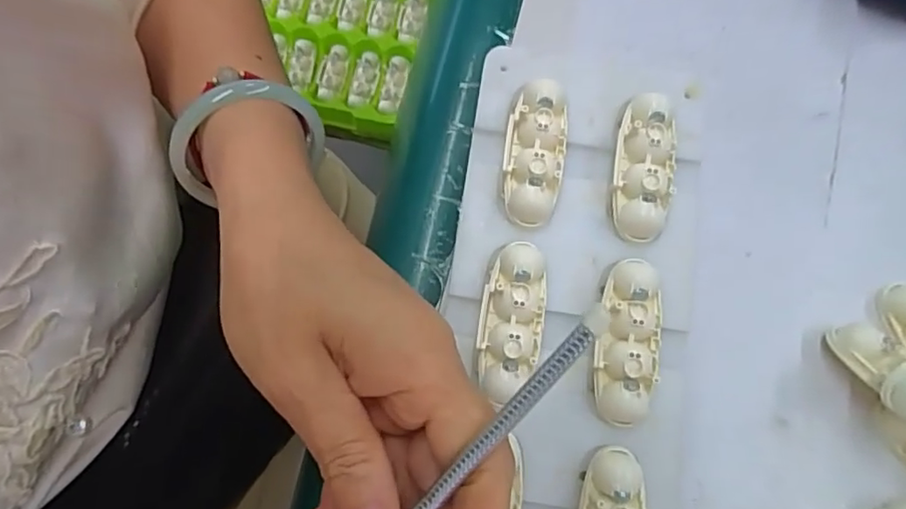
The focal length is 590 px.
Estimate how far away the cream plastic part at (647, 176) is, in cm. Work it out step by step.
Opposite edges: (649, 92), (637, 242)
Real size ~ 6.3 cm
Apparent size = sqrt((649 - 637)**2 + (242 - 92)**2) = 150 px
Depth = focal length * real size / apparent size = 590 * 6.3 / 150 = 24.8 cm
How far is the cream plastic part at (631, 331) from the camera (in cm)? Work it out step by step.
Opposite edges: (634, 258), (620, 426)
Real size ~ 6.6 cm
Apparent size = sqrt((634 - 620)**2 + (426 - 258)**2) = 169 px
Depth = focal length * real size / apparent size = 590 * 6.6 / 169 = 23.0 cm
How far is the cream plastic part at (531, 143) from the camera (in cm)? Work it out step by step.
Opposite edges: (544, 78), (525, 226)
Real size ~ 6.2 cm
Apparent size = sqrt((544 - 525)**2 + (226 - 78)**2) = 149 px
Depth = focal length * real size / apparent size = 590 * 6.2 / 149 = 24.6 cm
